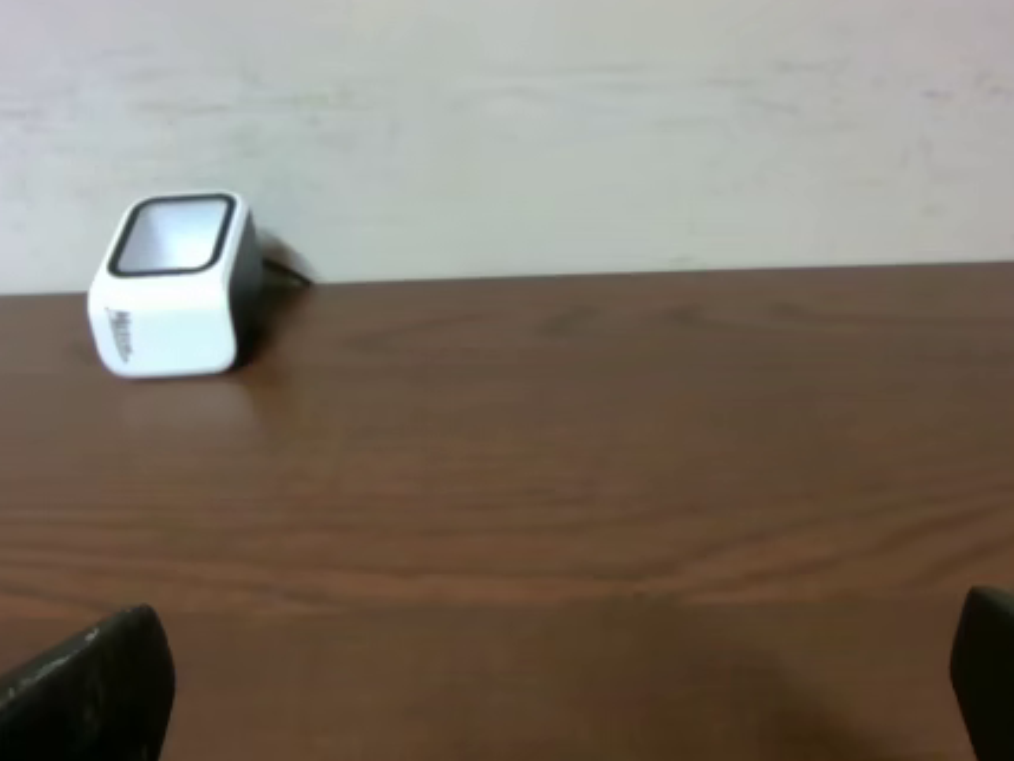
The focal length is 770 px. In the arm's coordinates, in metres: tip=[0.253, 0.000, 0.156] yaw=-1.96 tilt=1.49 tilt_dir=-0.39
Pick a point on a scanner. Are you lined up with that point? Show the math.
Scanner: at (173, 287)
Spot straight below the gripper: below the image
Offset right in the image ≈ -0.235 m
Offset up in the image ≈ 0.370 m
Image right, in the arm's axes = (cos(yaw), sin(yaw)) = (cos(-1.96), sin(-1.96)) = (-0.379, -0.925)
Image up, in the arm's axes = (-sin(yaw), cos(yaw)) = (0.925, -0.379)
Move = offset right · image right + offset up · image up = -0.235 · (-0.379, -0.925) + 0.370 · (0.925, -0.379) = (0.431, 0.077) m
Goal = tip + move = (0.253, 0.000) + (0.431, 0.077) = (0.684, 0.077) m
Distance to move = √(0.431² + 0.077²) = 0.438 m
Lined up (within 0.02 m)? 0.438 ≥ 0.02, so no
